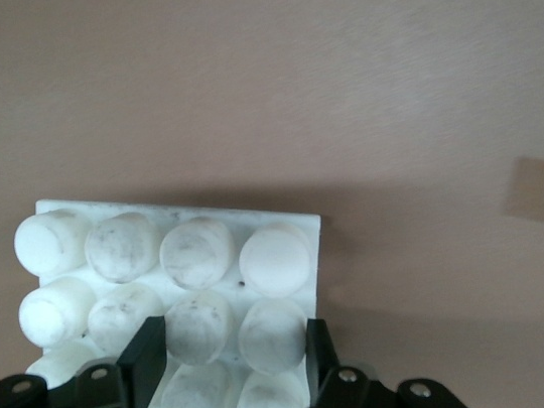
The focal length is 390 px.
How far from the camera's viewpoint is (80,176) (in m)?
0.175

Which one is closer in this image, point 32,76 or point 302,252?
point 302,252

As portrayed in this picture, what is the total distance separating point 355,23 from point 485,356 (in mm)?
145

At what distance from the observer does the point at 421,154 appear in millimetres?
155

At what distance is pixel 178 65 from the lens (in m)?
0.162

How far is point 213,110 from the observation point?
0.535 feet

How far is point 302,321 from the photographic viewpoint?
0.484ft

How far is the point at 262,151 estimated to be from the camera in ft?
0.534

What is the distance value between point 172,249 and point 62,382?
0.224ft

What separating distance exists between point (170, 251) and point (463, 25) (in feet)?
0.456

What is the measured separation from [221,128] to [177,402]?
10.8 cm

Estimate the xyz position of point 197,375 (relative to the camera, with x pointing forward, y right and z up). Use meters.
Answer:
(0.150, -0.028, -0.066)

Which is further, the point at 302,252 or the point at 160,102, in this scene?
the point at 160,102

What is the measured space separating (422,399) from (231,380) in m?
0.081

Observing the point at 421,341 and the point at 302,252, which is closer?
the point at 302,252

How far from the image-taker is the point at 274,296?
5.61 inches

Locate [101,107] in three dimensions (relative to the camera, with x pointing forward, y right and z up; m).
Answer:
(0.169, -0.076, 0.043)

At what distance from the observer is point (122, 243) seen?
0.476 ft

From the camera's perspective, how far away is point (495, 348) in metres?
0.162

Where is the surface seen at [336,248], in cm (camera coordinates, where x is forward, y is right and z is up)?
(16.4, 2.7, -1.8)

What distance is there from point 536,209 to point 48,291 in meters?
0.193
